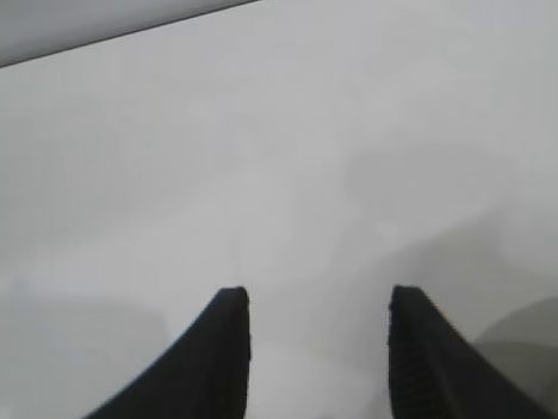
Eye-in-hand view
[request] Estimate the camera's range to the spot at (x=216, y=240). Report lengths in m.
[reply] about 0.293 m
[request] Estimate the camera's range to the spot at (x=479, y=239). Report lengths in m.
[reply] about 0.318 m
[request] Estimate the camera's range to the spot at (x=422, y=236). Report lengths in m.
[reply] about 0.313 m
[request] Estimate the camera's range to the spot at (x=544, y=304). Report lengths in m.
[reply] about 0.313 m
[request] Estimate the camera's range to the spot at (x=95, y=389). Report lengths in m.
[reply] about 0.266 m
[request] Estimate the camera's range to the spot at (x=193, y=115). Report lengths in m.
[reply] about 0.308 m
